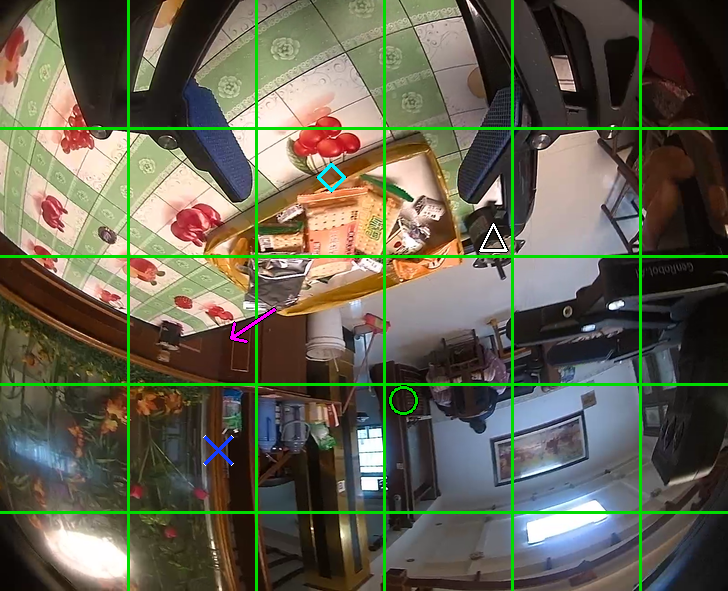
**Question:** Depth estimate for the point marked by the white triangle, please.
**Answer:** 12.2 in

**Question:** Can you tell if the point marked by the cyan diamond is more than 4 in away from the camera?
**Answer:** yes

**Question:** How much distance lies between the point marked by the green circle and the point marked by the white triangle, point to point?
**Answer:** 153.8 in

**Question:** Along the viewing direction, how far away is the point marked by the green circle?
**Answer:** 146.9 in

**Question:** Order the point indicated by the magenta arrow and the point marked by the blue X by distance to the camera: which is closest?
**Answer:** the point marked by the blue X

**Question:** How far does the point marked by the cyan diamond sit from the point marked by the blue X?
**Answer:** 60.7 in

